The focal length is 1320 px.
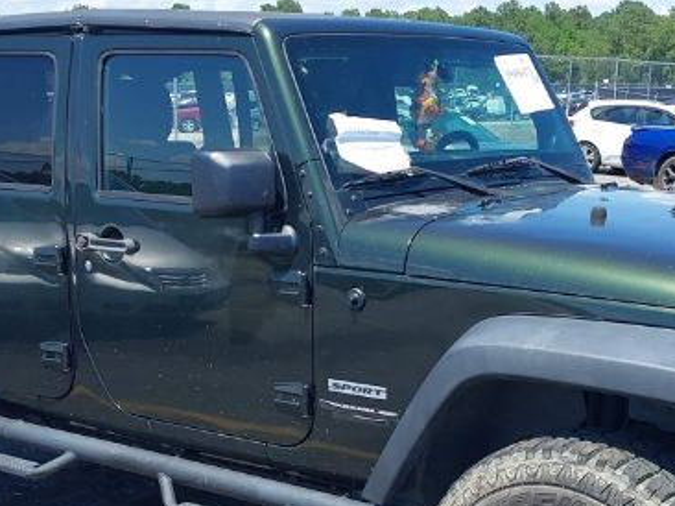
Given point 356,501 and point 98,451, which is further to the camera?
point 98,451

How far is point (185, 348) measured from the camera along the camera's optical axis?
14.2 feet

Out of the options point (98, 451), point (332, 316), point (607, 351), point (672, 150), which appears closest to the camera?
point (607, 351)

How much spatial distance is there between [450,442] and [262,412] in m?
0.66

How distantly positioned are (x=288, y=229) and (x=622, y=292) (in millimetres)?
1062

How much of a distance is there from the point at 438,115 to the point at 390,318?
98 centimetres

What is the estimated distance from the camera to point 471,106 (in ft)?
15.4

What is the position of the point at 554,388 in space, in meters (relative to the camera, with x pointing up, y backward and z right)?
(-0.39, -3.74, 0.62)

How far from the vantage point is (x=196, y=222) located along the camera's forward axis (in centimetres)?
423

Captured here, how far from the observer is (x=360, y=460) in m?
3.98

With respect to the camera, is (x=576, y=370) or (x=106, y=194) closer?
(x=576, y=370)

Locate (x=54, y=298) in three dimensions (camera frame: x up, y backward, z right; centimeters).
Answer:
(-16, -471, -101)

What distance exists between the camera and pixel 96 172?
458cm

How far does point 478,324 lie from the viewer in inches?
143

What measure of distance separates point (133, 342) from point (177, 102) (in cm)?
82

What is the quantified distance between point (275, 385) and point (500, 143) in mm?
1257

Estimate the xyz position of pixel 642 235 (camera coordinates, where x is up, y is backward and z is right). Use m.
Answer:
(0.05, -3.76, 0.87)

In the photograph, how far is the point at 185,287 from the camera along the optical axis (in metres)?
4.29

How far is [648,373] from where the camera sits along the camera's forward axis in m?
3.22

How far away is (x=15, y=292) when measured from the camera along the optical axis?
191 inches

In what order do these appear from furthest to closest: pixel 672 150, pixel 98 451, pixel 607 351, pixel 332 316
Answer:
pixel 672 150 → pixel 98 451 → pixel 332 316 → pixel 607 351

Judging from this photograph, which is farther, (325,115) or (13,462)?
(13,462)

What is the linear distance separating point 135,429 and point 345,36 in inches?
60.4
